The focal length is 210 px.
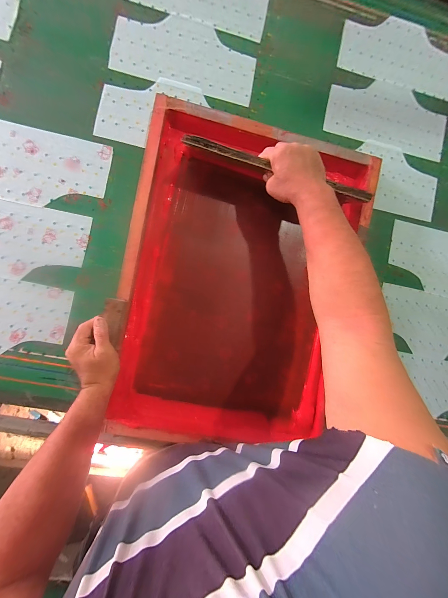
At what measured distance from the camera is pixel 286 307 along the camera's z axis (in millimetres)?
513

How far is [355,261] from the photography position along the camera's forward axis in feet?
1.008

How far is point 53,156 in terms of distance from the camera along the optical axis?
473 mm

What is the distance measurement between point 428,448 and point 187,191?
0.559 metres

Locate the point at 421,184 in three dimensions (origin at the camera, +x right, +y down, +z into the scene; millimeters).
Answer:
(521, -303, 560)

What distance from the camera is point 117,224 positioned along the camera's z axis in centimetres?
48.1

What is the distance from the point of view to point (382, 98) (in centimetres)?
55.1

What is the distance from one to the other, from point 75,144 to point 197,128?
277 mm

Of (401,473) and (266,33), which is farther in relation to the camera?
(266,33)

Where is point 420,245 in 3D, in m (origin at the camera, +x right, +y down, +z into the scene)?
(0.513, -0.140, 0.552)

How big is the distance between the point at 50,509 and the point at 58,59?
84.5 cm

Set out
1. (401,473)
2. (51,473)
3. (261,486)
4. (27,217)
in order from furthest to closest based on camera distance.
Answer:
(27,217) → (51,473) → (261,486) → (401,473)

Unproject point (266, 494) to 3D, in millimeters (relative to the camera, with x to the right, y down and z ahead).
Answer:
(45, 206, 224)

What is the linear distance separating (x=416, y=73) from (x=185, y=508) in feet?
3.486

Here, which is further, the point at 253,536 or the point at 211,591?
the point at 253,536

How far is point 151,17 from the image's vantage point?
496 millimetres

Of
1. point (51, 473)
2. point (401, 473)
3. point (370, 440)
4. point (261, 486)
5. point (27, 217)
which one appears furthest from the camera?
point (27, 217)

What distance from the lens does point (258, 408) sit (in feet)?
1.683

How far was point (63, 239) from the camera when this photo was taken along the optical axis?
1.558ft

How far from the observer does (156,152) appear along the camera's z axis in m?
0.449

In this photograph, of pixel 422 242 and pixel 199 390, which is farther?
pixel 422 242

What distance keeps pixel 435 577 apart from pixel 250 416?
1.327ft

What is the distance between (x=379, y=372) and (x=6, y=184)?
2.513 ft
